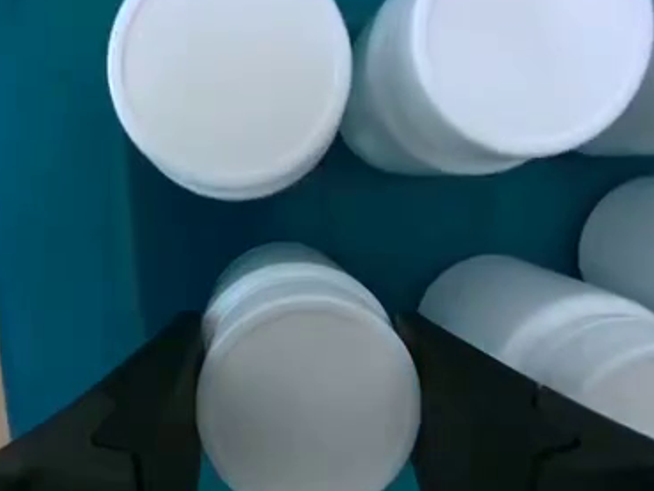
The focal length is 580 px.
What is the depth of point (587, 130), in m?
0.083
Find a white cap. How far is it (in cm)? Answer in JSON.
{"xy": [229, 39], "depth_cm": 8.1}
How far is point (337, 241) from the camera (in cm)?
15.8
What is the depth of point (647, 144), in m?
0.124
